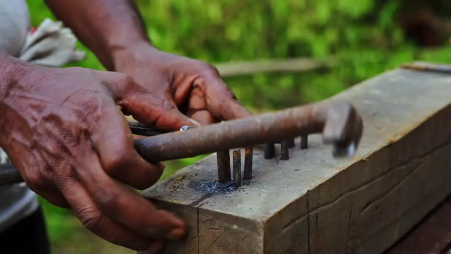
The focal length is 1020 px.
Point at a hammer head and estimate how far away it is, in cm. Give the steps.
Position in the image: (342, 128)
Edges: (338, 100), (345, 157)
Size in pixels = √((345 − 338)² + (157 − 100)²) = 57 px
Physical size ≈ 4.4 cm
Depth = focal length × physical size ÷ size in pixels = 1020 × 4.4 ÷ 57 = 78.7 cm
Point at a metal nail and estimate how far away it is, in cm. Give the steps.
Position in the image: (237, 167)
Edges: (237, 149), (237, 186)
Size in pixels = 186 − 149 = 37 px
Physical size ≈ 3.4 cm
Depth = focal length × physical size ÷ size in pixels = 1020 × 3.4 ÷ 37 = 93.7 cm
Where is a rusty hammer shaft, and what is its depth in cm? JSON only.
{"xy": [236, 137], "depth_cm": 81.4}
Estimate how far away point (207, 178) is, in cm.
94.3
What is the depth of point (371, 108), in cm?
115.4
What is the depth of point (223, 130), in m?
0.819
